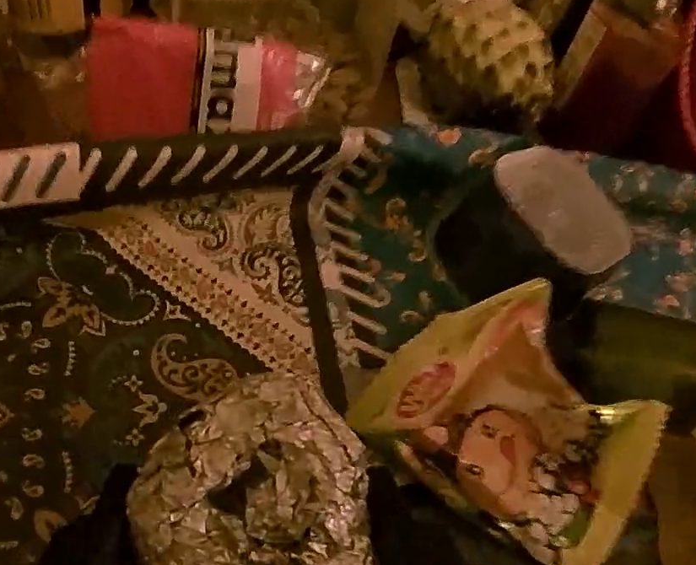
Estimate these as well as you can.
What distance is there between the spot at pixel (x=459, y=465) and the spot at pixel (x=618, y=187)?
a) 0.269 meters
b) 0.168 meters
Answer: b
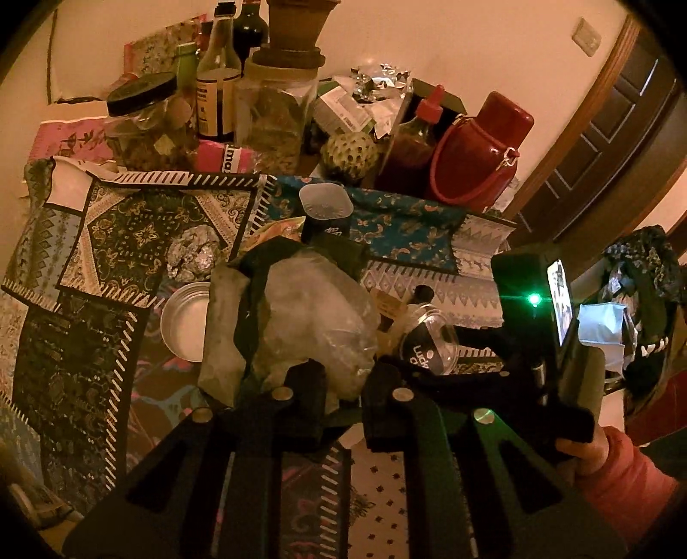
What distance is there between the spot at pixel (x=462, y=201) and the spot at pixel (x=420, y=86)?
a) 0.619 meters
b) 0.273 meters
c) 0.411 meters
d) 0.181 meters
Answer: d
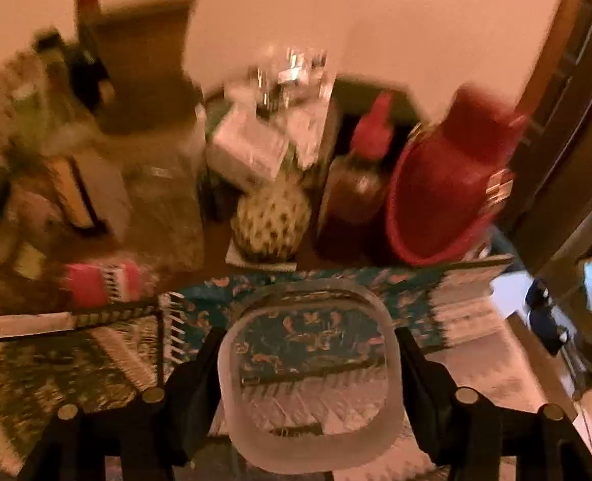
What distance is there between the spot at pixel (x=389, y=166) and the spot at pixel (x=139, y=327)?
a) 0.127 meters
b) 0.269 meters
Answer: b
